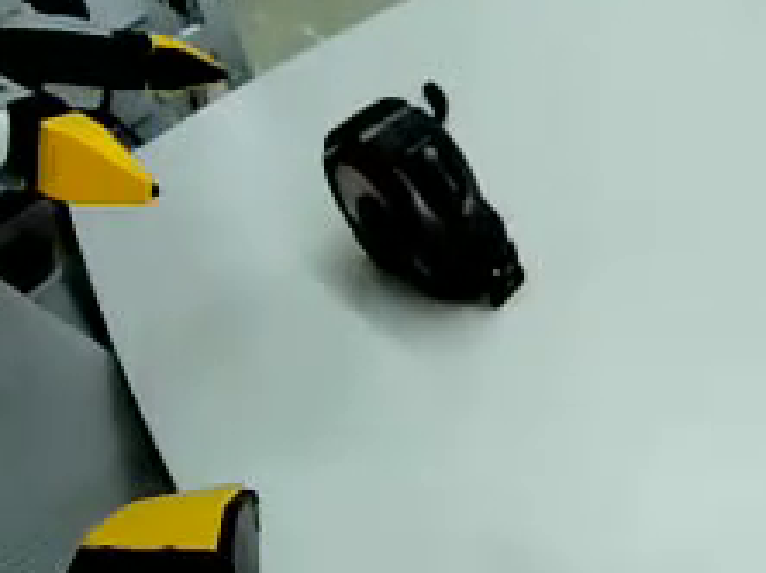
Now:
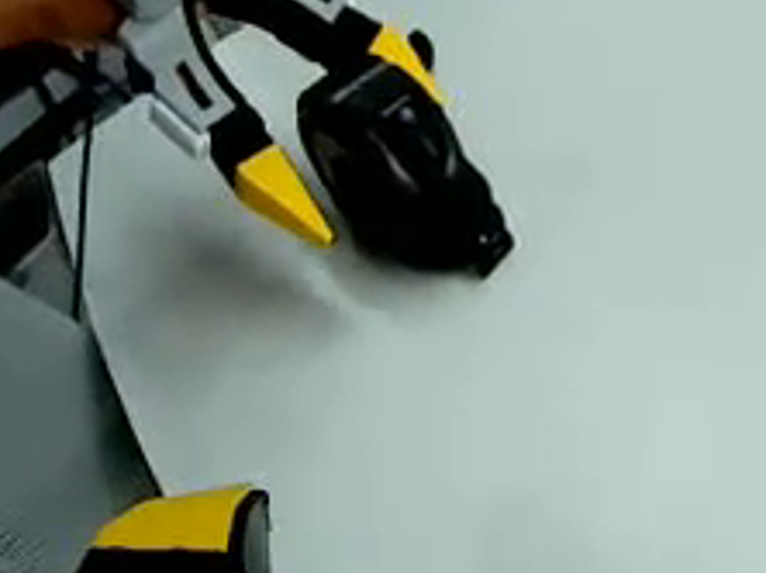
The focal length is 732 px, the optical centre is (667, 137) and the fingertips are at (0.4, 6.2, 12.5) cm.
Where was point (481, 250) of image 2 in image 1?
[494, 282]
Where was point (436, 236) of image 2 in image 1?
[453, 269]
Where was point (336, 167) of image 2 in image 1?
[361, 202]
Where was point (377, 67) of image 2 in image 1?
[402, 109]
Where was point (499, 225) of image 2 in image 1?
[512, 259]
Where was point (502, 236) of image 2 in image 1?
[514, 270]
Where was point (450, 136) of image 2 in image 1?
[468, 175]
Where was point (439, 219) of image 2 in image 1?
[457, 253]
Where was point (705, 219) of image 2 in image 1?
[706, 259]
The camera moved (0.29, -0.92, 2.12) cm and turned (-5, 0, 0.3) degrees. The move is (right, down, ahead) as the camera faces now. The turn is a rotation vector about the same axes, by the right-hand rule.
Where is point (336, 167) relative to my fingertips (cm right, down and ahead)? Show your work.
Match in image 1: (361, 202)
Lens distortion: too large to triangulate
Depth ≈ 30.4 cm
Right of the camera ≈ -14.8 cm
Down from the camera ≈ 1.3 cm
Offset = (right, down, depth) - fingertips = (-14.8, 1.3, 30.4) - (0.4, 6.2, 12.5) = (-15.2, -4.9, 17.9) cm
Between the fingers? no
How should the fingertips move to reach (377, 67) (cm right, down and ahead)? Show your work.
Match in image 1: (402, 109)
Lens distortion: too large to triangulate
Depth ≈ 29.8 cm
Right of the camera ≈ -12.5 cm
Down from the camera ≈ -3.0 cm
Offset = (right, down, depth) - fingertips = (-12.5, -3.0, 29.8) - (0.4, 6.2, 12.5) = (-12.9, -9.2, 17.3) cm
Between the fingers? no
